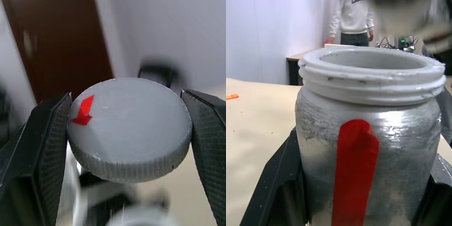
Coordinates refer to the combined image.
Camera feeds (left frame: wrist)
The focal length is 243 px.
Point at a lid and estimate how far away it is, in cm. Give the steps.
Position in the image: (129, 129)
Edges: (67, 130), (191, 130)
Size in the image = 191 - 67 = 124 px
Actual size ≈ 4.5 cm
Depth = focal length · actual size / size in the image = 243 · 4.5 / 124 = 8.8 cm
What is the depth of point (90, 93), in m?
0.105
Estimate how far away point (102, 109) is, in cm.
9.5
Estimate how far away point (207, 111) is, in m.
0.079
